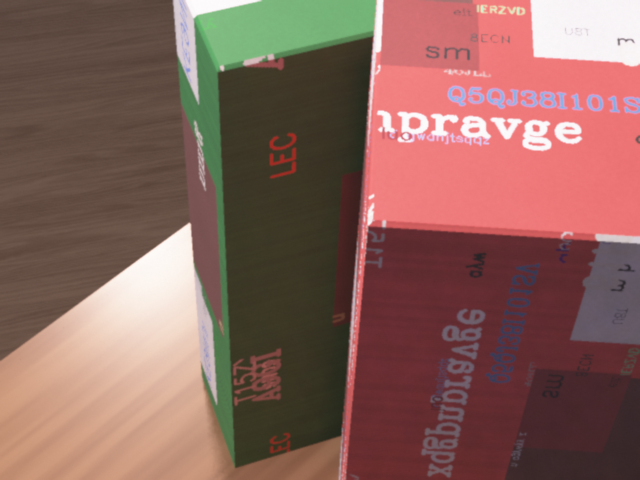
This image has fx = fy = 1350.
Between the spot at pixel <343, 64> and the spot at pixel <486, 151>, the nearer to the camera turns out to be the spot at pixel <486, 151>.
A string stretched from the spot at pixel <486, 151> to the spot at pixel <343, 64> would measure 7.4 centimetres.
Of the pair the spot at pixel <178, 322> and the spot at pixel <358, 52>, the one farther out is the spot at pixel <178, 322>.
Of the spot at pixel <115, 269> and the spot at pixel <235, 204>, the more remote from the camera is the spot at pixel <115, 269>.
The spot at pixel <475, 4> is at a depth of 26.2 centimetres.
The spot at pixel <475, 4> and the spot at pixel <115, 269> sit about 179.9 centimetres from each other.
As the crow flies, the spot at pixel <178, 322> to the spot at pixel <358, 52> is 18.6 centimetres.
